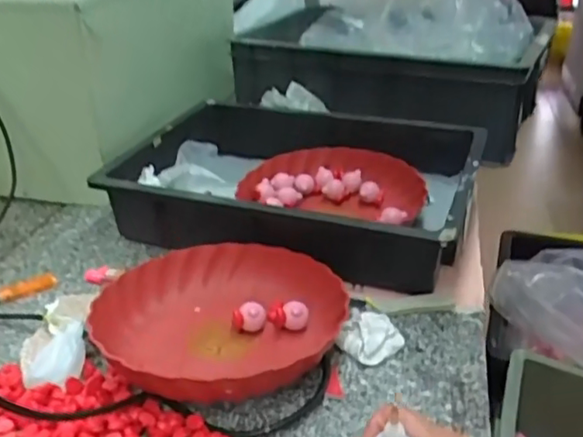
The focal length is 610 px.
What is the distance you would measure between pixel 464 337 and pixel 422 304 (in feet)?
0.180

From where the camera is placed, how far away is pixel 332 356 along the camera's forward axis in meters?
0.589

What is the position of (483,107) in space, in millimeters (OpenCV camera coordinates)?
(265, -153, 838)

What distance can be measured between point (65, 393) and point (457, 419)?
34.4cm

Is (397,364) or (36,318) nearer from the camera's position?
(397,364)

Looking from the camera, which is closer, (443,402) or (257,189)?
(443,402)

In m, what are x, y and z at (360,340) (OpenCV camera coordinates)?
(0.067, 0.118, 0.588)

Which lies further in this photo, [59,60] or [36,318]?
[59,60]

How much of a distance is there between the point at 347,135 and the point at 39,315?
1.718 ft

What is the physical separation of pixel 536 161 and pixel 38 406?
261.3cm

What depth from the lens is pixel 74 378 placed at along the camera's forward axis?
1.812ft

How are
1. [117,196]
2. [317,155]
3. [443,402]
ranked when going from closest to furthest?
[443,402] → [117,196] → [317,155]

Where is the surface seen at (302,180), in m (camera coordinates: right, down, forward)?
(0.016, -0.054, 0.859)

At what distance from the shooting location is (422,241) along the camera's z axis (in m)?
0.616

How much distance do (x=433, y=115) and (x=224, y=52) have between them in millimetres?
524

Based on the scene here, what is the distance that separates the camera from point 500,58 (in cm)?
88.7

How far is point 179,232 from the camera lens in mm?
745

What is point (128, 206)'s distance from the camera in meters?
0.773

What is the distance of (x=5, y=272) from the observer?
0.754 m

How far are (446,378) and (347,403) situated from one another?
9.8cm

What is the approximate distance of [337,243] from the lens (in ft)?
2.134

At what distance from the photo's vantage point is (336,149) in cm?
85.2

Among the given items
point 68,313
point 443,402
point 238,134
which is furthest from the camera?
point 238,134
